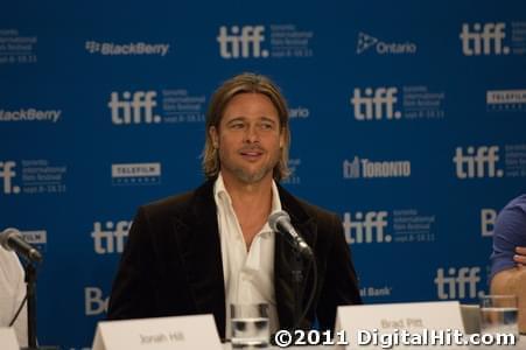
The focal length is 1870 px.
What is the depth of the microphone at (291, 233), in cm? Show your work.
Edges: (271, 213), (313, 255)
Real size across the line of sight ≈ 17.6 cm
Apparent size = √((313 − 271)² + (255 − 213)²) = 59 px
Distance from the camera = focal length × real size / apparent size = 1870 × 17.6 / 59 = 557.8 cm
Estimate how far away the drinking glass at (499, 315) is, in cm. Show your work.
Edges: (499, 295), (499, 334)
Real size across the line of sight ≈ 10.0 cm
Apparent size = 334 − 295 = 39 px
Distance from the camera = focal length × real size / apparent size = 1870 × 10.0 / 39 = 479.5 cm
